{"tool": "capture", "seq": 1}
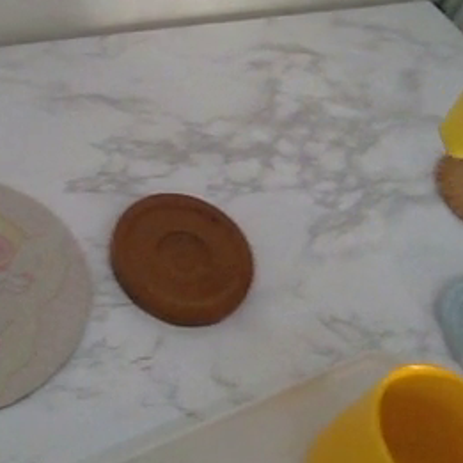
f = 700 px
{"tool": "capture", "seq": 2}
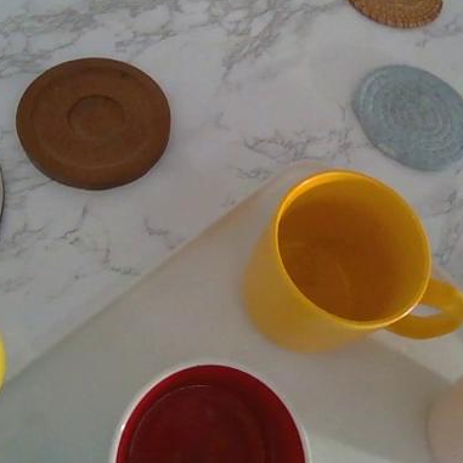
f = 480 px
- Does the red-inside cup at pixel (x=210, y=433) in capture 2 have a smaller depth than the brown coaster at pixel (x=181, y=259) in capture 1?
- Yes.
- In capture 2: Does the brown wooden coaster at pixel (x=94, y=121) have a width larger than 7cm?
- Yes.
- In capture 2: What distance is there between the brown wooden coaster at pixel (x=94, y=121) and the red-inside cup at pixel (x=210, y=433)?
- 22.3cm.
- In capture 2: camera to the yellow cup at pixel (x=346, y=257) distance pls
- 31.0cm.
